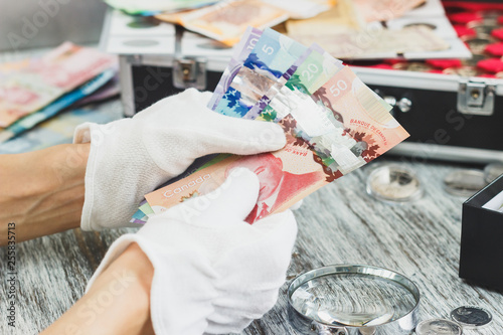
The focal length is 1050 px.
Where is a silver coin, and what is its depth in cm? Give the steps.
Pixel: (393, 183)
Endpoints: (367, 180), (422, 187)
Apparent span = sqrt((422 - 367)^2 + (187 - 180)^2) = 55 px
True span ≈ 3.8 cm
Depth = focal length * true span / apparent span = 1050 * 3.8 / 55 = 72.5 cm
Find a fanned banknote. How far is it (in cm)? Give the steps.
Pixel: (311, 135)
Endpoints: (136, 221), (375, 95)
Apparent span = sqrt((375 - 136)^2 + (221 - 95)^2) = 270 px
True span ≈ 16.1 cm
Depth = focal length * true span / apparent span = 1050 * 16.1 / 270 = 62.6 cm
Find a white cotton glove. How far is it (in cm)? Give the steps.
Pixel: (158, 153)
Endpoints: (86, 183), (277, 125)
Apparent span = sqrt((277 - 86)^2 + (183 - 125)^2) = 200 px
True span ≈ 12.0 cm
Depth = focal length * true span / apparent span = 1050 * 12.0 / 200 = 63.0 cm
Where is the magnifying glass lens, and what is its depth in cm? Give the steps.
Pixel: (353, 300)
Endpoints: (291, 298), (416, 302)
Apparent span = sqrt((416 - 291)^2 + (302 - 298)^2) = 125 px
True span ≈ 7.1 cm
Depth = focal length * true span / apparent span = 1050 * 7.1 / 125 = 59.6 cm
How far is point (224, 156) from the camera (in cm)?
63.7
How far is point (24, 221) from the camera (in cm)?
66.9
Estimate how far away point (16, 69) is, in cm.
91.3
